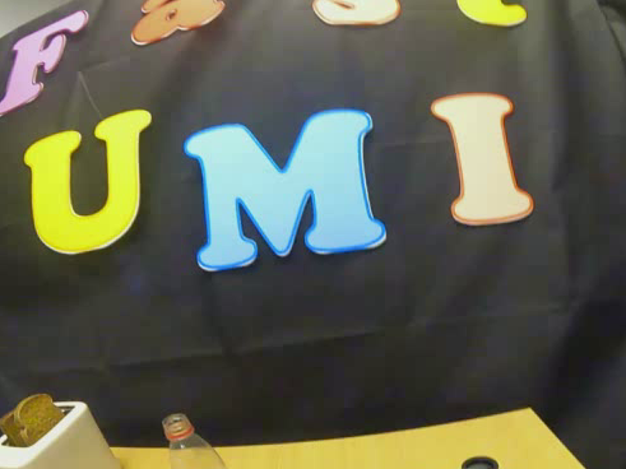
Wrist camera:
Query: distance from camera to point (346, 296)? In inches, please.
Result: 28.0 in
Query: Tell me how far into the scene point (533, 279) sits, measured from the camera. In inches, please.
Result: 26.5 in
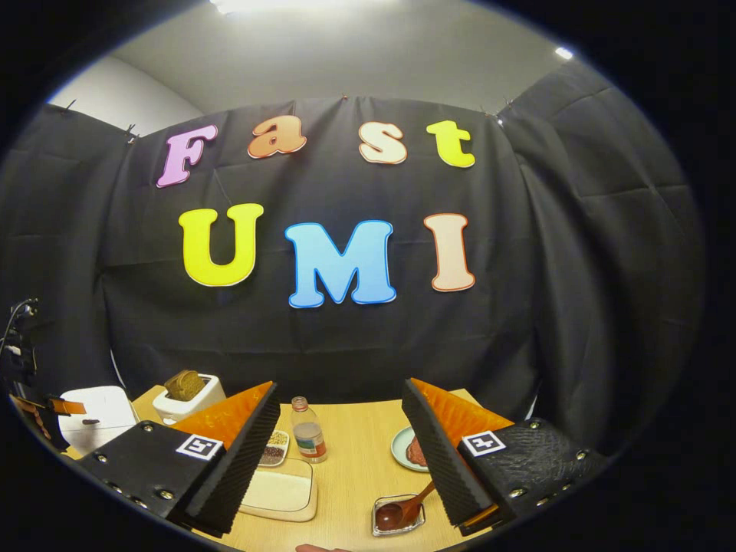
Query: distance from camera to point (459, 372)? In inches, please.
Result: 30.8 in
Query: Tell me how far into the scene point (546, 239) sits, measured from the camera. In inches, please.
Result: 28.9 in
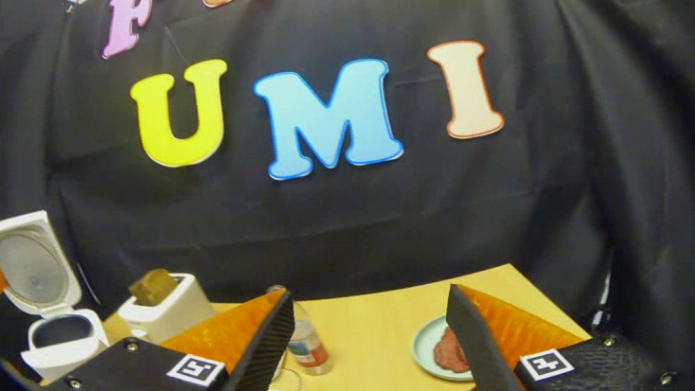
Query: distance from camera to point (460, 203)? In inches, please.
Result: 29.7 in
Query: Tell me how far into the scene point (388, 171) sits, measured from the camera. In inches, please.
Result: 29.5 in
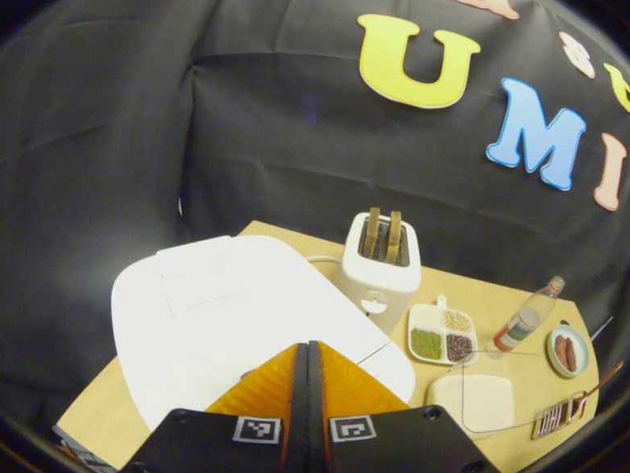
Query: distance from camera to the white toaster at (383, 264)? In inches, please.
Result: 16.1 in
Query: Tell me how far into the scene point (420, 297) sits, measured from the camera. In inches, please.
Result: 23.1 in
